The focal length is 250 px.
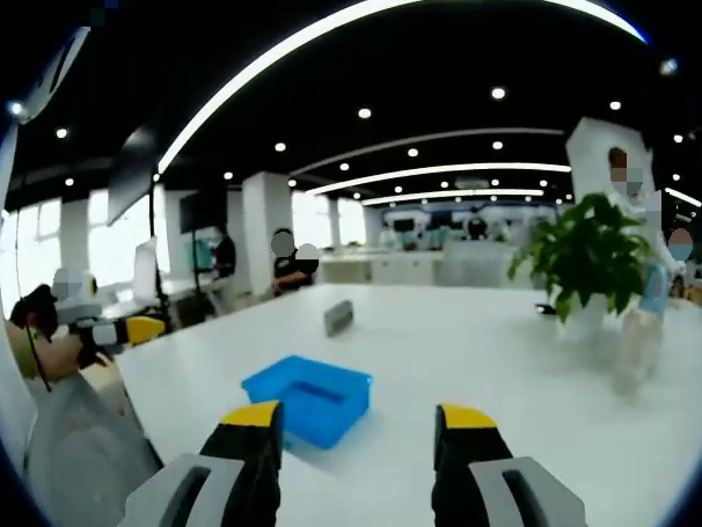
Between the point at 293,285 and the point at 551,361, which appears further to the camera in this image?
the point at 293,285

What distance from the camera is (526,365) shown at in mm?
351

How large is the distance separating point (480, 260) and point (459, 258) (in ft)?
0.50

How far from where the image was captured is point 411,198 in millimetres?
5438

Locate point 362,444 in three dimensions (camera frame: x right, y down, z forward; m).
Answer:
(0.012, 0.220, 0.241)

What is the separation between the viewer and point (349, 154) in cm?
406.4

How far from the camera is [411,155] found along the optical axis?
439.9cm

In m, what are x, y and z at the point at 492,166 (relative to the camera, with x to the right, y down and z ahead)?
(2.785, -2.005, 4.026)

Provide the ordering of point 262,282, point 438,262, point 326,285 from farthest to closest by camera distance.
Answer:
point 262,282
point 438,262
point 326,285

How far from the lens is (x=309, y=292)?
47.52 inches

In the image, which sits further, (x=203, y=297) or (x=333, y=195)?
(x=333, y=195)

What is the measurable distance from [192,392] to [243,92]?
291.7 centimetres

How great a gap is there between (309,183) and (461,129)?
11.375ft

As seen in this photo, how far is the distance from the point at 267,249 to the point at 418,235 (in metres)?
3.28

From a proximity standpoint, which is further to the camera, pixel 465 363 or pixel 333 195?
pixel 333 195

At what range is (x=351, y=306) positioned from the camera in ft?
2.30

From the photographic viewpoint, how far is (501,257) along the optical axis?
4.794 feet

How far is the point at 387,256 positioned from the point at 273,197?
7.472 ft

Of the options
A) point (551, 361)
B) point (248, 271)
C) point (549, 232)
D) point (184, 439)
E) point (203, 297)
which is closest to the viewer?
point (184, 439)

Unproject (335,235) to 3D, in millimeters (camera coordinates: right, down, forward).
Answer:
(-365, -650, 5700)

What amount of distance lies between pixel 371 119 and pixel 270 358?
3.43 m

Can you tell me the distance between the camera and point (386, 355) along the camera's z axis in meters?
0.49

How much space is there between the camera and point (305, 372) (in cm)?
39.0
